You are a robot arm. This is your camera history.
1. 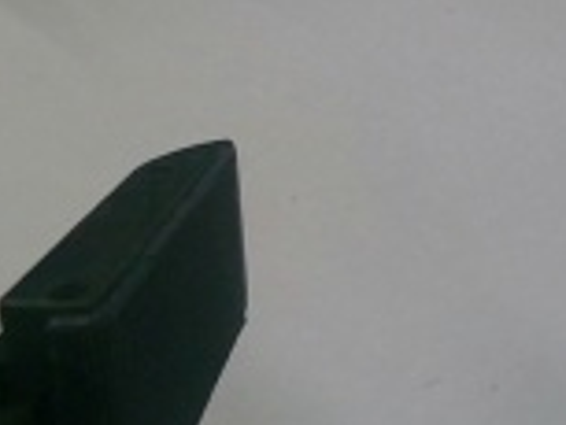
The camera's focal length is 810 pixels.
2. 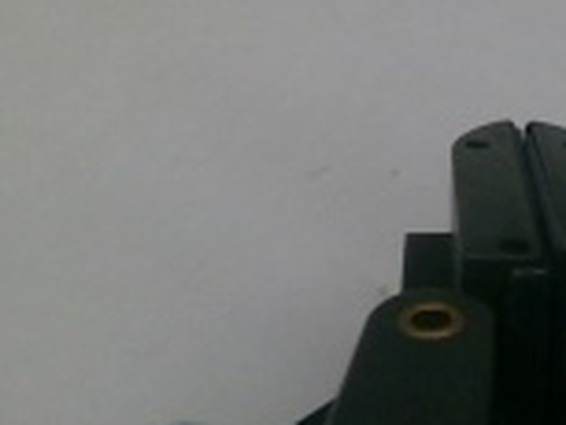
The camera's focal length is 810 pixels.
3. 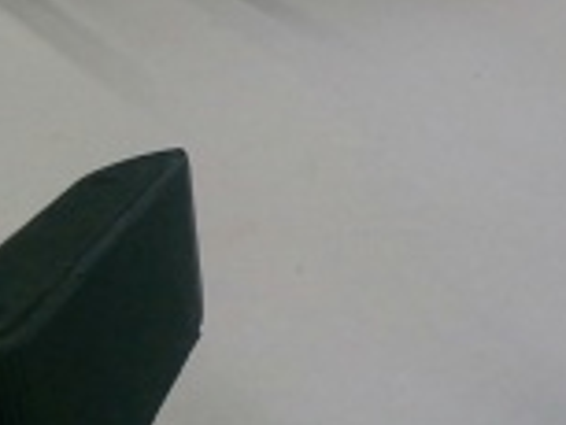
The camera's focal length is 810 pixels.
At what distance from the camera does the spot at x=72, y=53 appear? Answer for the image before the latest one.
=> Estimated at 0.163 meters.
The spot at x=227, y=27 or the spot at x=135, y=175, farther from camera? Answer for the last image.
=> The spot at x=227, y=27.
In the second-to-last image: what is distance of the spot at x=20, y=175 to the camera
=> That's 0.149 meters.
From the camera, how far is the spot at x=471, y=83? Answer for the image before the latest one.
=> I'd estimate 0.146 meters.
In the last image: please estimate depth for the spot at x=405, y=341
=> About 0.182 meters.
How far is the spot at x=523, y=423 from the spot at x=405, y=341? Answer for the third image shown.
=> Roughly 0.032 meters in a straight line.
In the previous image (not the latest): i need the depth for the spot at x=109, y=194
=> It's about 0.145 meters away.
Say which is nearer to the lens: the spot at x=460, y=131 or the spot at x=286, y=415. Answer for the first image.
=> Looks like the spot at x=286, y=415.
